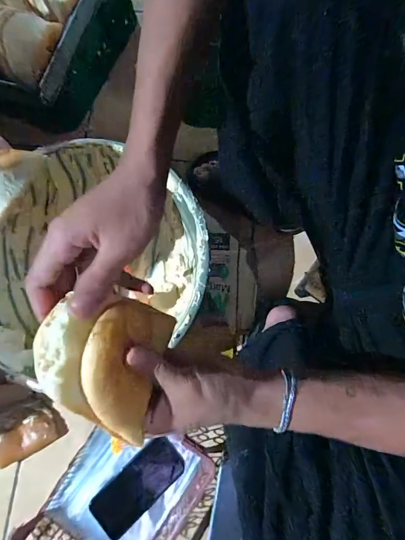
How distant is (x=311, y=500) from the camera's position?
11.97 inches

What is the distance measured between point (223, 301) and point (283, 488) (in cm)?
36.1

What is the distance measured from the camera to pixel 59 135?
2.416 ft

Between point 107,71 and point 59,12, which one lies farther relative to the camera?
point 107,71

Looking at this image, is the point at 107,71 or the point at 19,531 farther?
the point at 107,71

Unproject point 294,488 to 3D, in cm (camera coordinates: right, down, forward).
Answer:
(9.1, 21.5, 31.9)

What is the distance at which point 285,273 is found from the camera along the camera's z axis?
0.678 meters

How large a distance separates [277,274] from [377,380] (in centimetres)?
36.5

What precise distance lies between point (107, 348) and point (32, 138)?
0.686 meters

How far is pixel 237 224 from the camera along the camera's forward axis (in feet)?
2.184

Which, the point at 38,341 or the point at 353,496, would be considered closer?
the point at 38,341

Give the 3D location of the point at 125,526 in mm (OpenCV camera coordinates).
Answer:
(-135, 448, 565)

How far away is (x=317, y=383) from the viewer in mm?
316

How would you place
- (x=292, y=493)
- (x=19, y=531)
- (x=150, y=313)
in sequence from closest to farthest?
(x=150, y=313) < (x=292, y=493) < (x=19, y=531)

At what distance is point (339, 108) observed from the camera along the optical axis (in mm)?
287

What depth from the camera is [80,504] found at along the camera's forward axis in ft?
1.902

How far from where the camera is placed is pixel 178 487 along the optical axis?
0.608 metres

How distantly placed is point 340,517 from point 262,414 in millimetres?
117

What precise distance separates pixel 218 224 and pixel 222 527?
21.45 inches

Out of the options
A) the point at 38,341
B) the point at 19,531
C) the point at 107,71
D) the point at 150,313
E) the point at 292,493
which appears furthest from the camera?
the point at 107,71

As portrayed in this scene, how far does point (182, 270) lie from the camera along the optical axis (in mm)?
631

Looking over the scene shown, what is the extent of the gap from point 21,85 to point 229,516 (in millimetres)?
816

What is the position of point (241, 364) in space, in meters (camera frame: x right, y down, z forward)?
(0.062, 0.148, 0.508)
